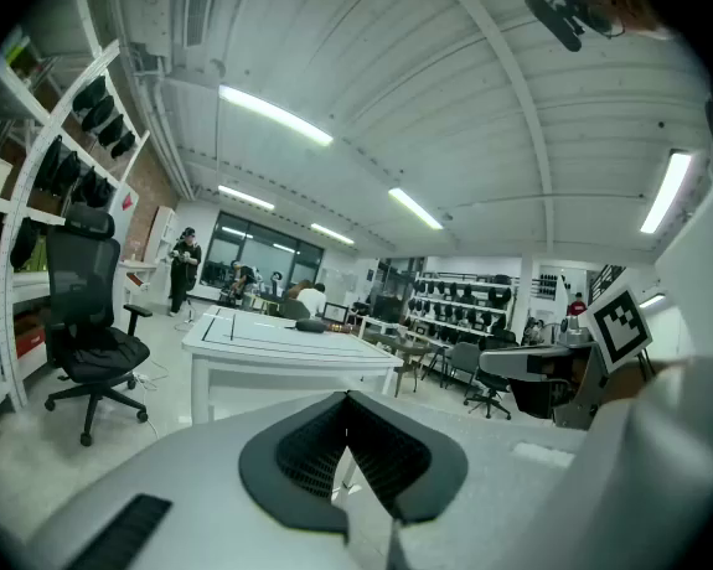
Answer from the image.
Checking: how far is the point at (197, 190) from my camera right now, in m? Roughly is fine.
3.66 meters.
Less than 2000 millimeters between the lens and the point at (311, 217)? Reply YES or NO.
NO.
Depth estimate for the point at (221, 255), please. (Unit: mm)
4220 millimeters.
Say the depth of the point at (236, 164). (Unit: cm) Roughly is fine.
283 centimeters.
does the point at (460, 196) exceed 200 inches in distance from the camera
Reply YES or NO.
NO.
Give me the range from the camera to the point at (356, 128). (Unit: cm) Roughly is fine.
184 centimeters.
